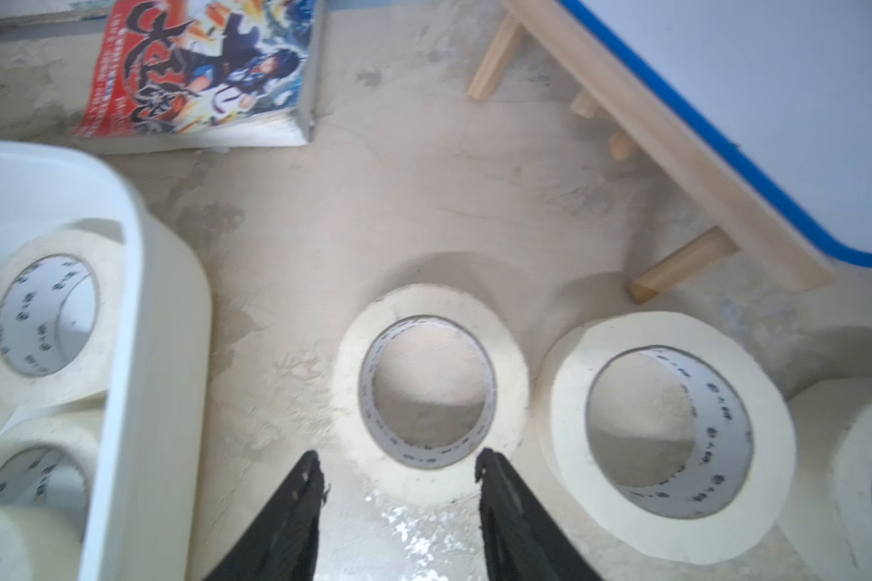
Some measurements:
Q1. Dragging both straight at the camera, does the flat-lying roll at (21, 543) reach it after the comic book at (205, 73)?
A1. No.

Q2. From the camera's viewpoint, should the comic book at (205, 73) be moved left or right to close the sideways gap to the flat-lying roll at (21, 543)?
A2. Left.

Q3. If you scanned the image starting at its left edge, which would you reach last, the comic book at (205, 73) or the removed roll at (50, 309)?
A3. The comic book.

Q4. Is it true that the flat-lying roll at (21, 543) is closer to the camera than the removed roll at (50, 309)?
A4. Yes.

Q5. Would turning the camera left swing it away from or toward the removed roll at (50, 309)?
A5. Toward.

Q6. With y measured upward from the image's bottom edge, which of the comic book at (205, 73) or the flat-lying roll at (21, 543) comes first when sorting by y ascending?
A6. The flat-lying roll.

